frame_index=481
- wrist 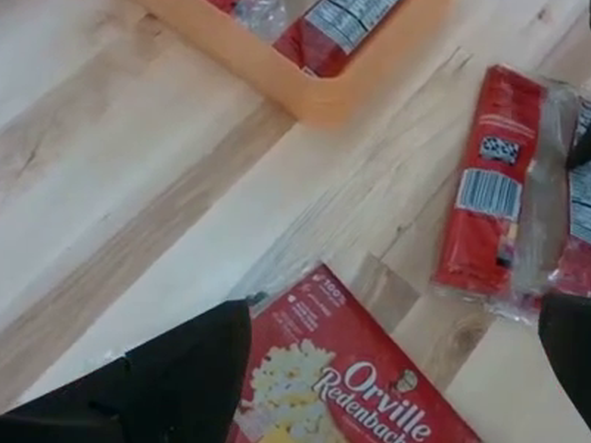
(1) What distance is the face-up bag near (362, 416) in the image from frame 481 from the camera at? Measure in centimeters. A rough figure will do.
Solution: I'd estimate 26 cm.
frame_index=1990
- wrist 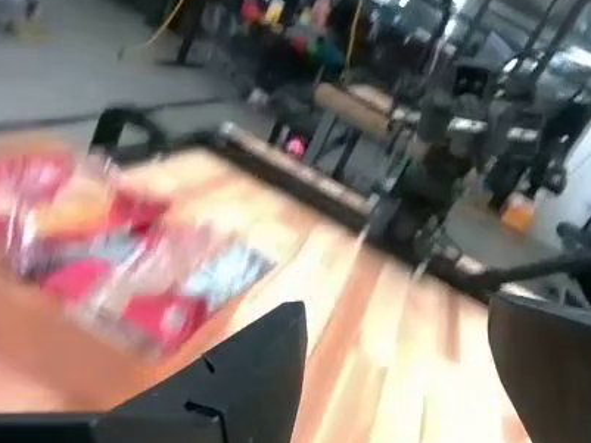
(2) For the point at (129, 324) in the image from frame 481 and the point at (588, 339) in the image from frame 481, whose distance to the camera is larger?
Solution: Probably the point at (129, 324) in the image from frame 481.
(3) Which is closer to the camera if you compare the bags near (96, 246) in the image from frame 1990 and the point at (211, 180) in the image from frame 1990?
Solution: I'd say the bags near (96, 246) in the image from frame 1990.
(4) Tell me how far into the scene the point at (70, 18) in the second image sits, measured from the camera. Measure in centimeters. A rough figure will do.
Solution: Somewhere near 496 cm.
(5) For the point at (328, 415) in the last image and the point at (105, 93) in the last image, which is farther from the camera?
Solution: Probably the point at (105, 93) in the last image.
